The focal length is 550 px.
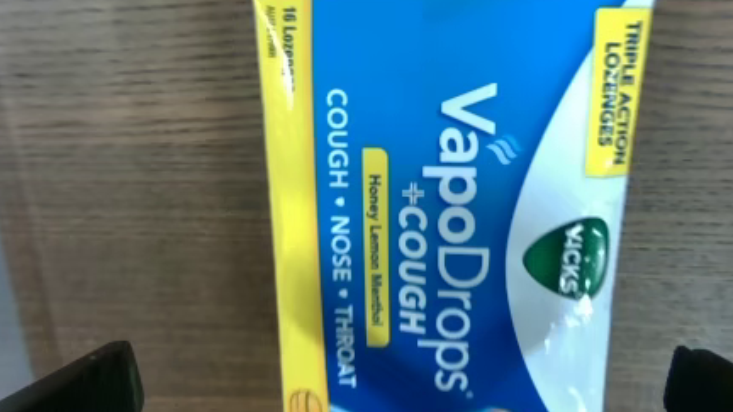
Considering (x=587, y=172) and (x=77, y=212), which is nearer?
(x=587, y=172)

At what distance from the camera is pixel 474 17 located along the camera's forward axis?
0.11 m

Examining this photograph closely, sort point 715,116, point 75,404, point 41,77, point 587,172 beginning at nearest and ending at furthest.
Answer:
point 75,404 < point 587,172 < point 715,116 < point 41,77

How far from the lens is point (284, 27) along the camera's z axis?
11.2cm

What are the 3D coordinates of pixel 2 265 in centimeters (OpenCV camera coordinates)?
(-10.8, 1.7, 17.6)

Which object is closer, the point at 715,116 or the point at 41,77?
the point at 715,116

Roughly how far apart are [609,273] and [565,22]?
0.06 meters

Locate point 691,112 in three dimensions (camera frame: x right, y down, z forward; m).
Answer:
(0.084, -0.024, 0.133)

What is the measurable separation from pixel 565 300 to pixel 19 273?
6.23 inches

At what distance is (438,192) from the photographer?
0.12 metres

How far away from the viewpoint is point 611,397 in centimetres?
16.5

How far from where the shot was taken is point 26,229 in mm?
171

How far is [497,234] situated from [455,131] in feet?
0.08

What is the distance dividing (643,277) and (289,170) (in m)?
0.10

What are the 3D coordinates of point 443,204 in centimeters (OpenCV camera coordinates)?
(1.7, 0.0, 11.8)

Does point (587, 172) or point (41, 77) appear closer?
point (587, 172)

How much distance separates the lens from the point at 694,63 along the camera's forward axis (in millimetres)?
129

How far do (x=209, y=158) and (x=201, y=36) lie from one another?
3.3 centimetres

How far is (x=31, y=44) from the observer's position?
0.15 m

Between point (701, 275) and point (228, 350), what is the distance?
0.464ft

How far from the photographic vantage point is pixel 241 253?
0.16 m

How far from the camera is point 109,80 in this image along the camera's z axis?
152 mm

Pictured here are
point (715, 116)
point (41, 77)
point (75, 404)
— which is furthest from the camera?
point (41, 77)
